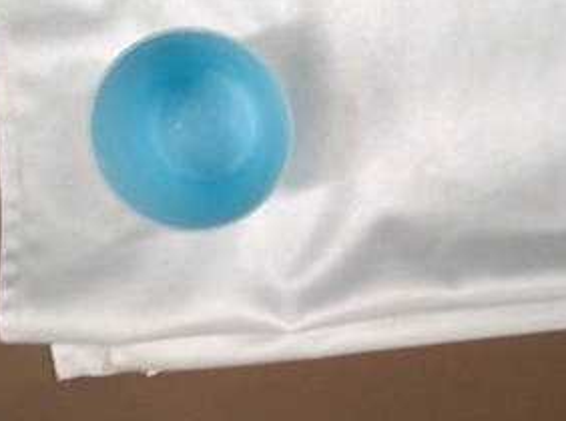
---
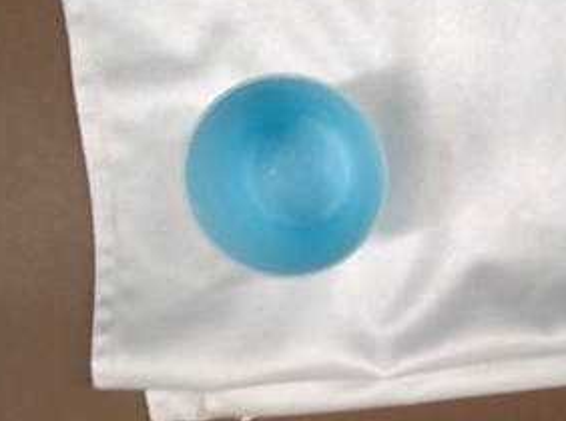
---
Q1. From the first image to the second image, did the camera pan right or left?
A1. left

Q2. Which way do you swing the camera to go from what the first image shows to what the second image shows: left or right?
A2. left

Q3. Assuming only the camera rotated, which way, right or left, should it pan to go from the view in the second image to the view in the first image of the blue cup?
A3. right

